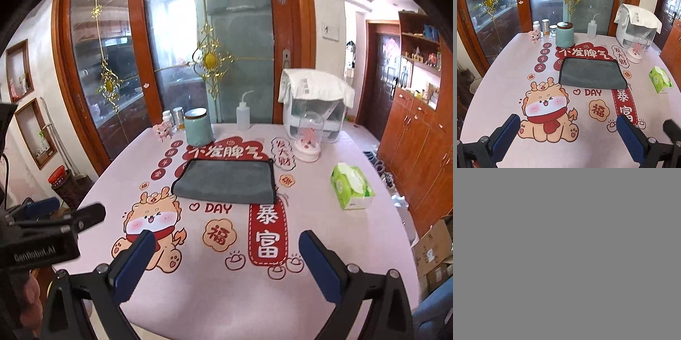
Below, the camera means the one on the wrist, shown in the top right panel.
What's the range from the camera to the table located at (497, 75)? Roughly is fine.
I'd estimate 20 in.
Width of the green jar located at (565, 35) please. Roughly is fine.
Around 4 in across.
Estimate depth: the green jar located at (565, 35). Roughly is fine.
I'd estimate 23 in.
